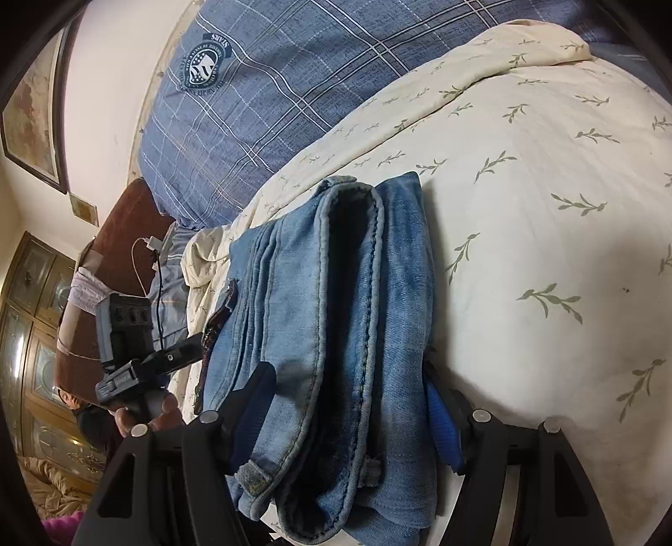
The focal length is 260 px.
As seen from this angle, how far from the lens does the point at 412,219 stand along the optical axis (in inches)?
4.83

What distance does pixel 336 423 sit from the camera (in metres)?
0.102

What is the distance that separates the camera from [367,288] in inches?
4.52

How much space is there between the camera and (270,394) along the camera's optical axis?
10.7 centimetres

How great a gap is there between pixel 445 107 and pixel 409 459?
9.33 inches

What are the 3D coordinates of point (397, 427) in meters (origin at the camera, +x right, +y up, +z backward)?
(0.022, -0.052, -0.091)

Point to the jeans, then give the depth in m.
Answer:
(337, 320), 0.117 m

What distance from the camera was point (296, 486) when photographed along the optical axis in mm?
93

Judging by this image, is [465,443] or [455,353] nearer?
[465,443]

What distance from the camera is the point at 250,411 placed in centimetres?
8.4

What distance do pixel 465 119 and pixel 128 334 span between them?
14.20 inches

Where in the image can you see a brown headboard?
(114, 234)

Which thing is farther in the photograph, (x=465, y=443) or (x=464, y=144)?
(x=464, y=144)

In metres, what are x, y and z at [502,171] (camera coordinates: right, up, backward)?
(0.081, 0.063, -0.100)

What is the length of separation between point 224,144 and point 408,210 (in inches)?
18.71

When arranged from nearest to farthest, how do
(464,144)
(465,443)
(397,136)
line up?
(465,443), (464,144), (397,136)

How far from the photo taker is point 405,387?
96mm

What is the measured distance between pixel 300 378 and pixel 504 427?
87 millimetres

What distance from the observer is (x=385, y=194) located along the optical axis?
13.1 centimetres
